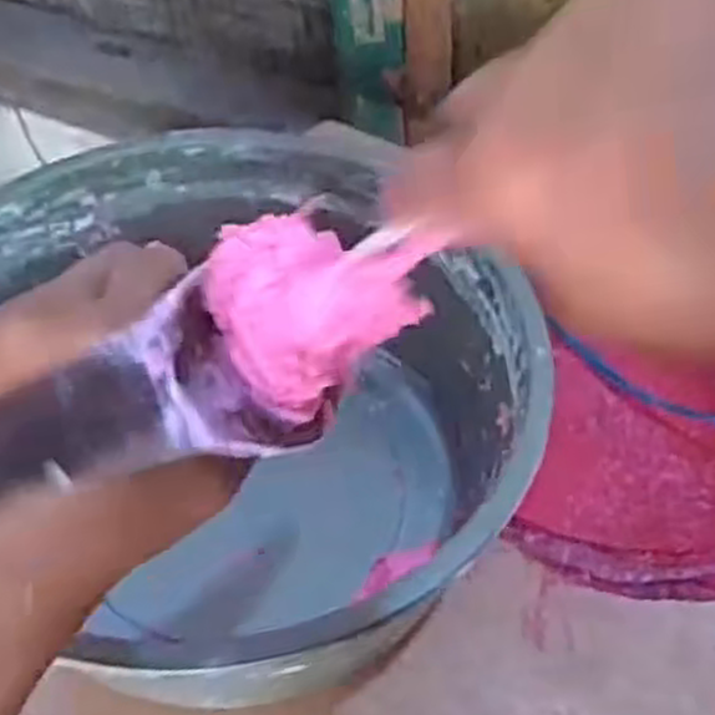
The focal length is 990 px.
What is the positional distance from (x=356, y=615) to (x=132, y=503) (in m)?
0.26

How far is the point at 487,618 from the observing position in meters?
0.68

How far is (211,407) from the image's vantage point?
28.5 centimetres

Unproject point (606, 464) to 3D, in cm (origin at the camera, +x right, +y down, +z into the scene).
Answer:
(18.8, 8.2, 73.2)

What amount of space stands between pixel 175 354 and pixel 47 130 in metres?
1.21

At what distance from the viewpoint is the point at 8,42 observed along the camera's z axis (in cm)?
143.0

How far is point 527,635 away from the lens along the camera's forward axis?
67.0 cm

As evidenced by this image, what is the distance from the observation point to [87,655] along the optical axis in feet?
1.60

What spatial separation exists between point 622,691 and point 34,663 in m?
0.45

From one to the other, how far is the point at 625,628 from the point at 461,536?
19.5 centimetres

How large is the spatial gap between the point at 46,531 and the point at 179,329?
0.08 meters

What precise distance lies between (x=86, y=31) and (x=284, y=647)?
1093 millimetres

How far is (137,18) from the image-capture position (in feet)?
4.39

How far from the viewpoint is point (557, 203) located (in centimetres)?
20.8

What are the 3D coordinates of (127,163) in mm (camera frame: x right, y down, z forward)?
(-164, -136, 749)

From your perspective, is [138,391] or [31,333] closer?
[138,391]

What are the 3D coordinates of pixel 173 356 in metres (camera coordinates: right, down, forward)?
(-0.050, 0.001, 0.277)

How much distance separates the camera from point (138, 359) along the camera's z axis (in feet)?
0.87

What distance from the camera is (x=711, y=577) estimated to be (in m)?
0.68
